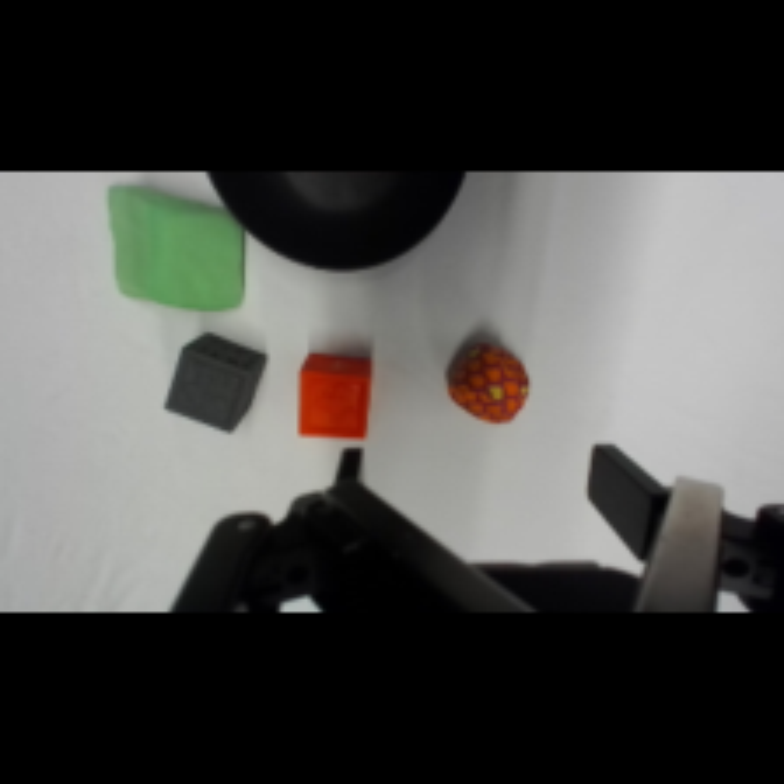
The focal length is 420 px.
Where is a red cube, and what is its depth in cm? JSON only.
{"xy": [334, 397], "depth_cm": 33.9}
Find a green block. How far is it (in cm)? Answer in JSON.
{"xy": [176, 246], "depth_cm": 30.4}
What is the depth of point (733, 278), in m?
0.37
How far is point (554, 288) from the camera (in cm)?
36.5
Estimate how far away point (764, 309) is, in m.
0.38
